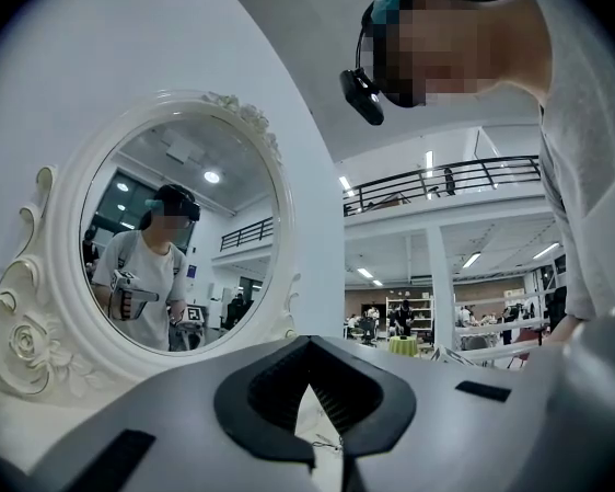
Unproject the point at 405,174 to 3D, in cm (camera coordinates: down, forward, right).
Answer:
(-156.1, 314.0, 211.5)

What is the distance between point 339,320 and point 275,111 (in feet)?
3.482

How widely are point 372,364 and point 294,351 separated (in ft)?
0.151

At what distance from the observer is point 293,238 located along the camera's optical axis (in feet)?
1.726

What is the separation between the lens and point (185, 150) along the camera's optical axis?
0.986 ft

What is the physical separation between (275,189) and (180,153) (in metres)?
0.284

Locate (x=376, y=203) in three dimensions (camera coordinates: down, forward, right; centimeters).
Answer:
(-90.6, 327.4, 145.5)

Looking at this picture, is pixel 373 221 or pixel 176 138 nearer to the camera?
pixel 176 138

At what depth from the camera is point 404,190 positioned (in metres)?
3.146

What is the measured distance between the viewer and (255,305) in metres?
0.393

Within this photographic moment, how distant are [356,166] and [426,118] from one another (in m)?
2.289

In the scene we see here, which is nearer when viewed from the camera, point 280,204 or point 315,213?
point 280,204

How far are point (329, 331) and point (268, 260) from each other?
0.490 meters

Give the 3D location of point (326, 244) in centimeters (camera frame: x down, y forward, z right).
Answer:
(-0.6, 81.5, 9.5)

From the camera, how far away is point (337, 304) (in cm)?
87.4

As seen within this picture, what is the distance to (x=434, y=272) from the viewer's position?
2149 millimetres

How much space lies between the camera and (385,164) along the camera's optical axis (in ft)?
14.238

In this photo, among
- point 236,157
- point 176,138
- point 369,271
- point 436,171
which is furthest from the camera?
point 369,271

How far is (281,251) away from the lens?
0.494m

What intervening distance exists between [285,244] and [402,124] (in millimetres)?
4835

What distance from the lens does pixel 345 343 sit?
92mm

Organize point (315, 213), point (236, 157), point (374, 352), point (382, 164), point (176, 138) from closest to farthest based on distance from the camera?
point (374, 352)
point (176, 138)
point (236, 157)
point (315, 213)
point (382, 164)
